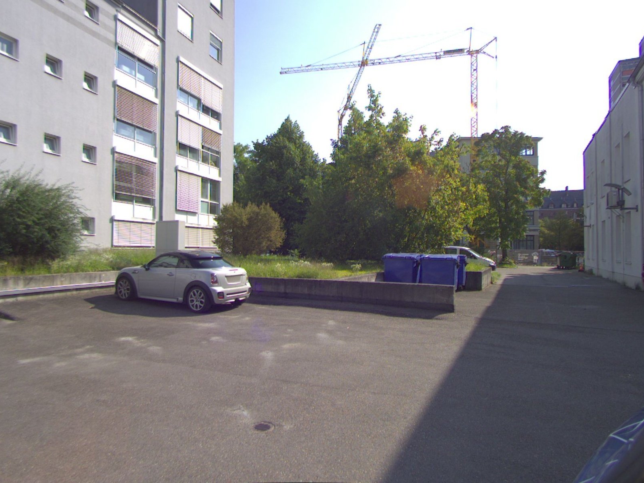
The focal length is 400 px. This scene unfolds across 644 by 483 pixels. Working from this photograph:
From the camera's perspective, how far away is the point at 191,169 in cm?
2335

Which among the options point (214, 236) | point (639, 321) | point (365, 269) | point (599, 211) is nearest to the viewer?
point (639, 321)

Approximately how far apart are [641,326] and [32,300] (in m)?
12.8

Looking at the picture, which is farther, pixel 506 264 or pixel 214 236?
pixel 506 264

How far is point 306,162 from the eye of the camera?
3685 cm

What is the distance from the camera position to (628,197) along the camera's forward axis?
19517 mm

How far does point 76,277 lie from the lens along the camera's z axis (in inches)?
414

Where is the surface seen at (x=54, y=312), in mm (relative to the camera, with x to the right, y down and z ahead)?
(-5651, 1448, 8184)

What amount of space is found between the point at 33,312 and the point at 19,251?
3.05 meters

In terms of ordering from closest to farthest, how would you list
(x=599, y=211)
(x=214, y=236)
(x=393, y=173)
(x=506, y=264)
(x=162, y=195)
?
(x=393, y=173), (x=162, y=195), (x=214, y=236), (x=599, y=211), (x=506, y=264)

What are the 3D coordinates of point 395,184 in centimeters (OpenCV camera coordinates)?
(330, -248, 1833)

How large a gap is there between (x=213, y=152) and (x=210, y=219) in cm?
424

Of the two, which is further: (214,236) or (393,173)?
(214,236)

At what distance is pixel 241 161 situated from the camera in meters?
47.5

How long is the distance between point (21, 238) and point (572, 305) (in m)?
14.7

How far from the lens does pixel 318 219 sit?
1905 centimetres

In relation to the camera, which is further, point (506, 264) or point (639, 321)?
point (506, 264)

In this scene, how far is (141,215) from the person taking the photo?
19878mm

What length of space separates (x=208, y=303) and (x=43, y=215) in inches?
198

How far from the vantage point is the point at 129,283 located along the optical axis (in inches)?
393

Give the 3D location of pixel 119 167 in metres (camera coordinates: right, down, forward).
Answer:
(-9.62, -3.40, 18.46)

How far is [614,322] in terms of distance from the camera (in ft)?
27.7

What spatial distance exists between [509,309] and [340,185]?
429 inches
